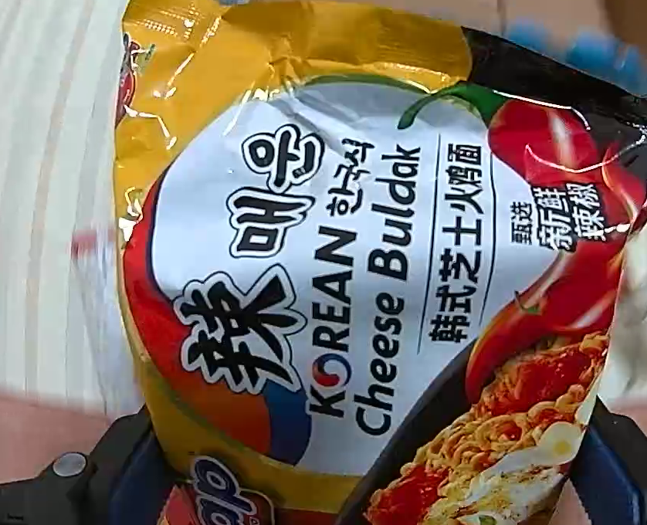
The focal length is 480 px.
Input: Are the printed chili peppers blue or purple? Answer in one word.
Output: Red
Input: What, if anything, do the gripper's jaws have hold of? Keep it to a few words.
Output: A Korean cheese buldak noodle packet
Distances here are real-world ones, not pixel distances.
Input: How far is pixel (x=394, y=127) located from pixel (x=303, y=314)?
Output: I get 0.035 meters.
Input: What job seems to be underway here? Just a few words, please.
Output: Picking up or moving a packaged item
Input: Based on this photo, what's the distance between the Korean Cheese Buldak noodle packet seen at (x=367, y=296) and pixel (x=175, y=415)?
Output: Best guess: 0.044 meters.
